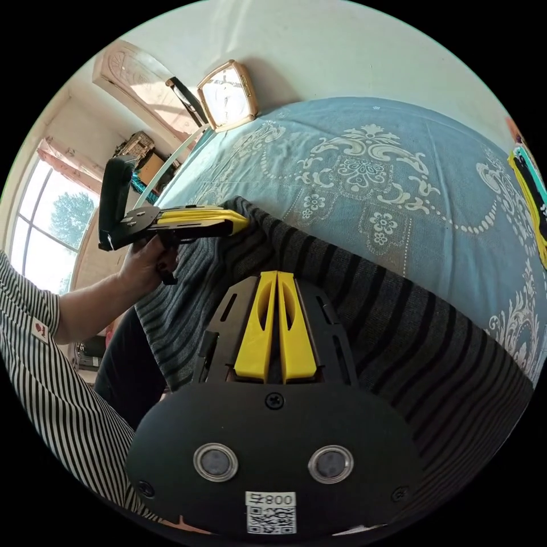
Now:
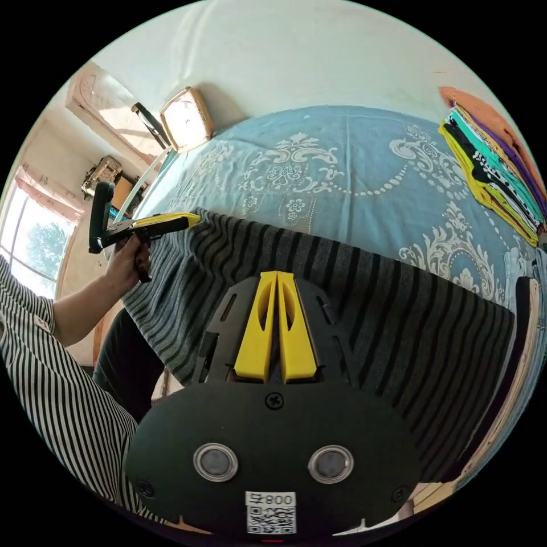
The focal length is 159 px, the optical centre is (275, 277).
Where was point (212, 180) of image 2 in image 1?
[257, 164]
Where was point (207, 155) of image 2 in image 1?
[250, 135]
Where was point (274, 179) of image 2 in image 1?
[349, 176]
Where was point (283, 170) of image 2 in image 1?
[360, 167]
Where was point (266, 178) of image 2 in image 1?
[336, 172]
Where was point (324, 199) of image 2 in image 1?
[421, 223]
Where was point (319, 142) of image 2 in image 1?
[401, 142]
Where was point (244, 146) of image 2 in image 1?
[300, 129]
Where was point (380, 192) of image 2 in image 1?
[479, 231]
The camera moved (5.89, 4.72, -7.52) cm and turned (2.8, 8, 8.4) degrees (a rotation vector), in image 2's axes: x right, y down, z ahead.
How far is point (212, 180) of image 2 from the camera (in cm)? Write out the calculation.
Match in image 1: (257, 164)
Lens distortion: too large to triangulate
Depth ≈ 37.4 cm
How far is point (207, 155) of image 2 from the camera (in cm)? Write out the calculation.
Match in image 1: (250, 135)
Lens distortion: too large to triangulate
Depth ≈ 46.1 cm
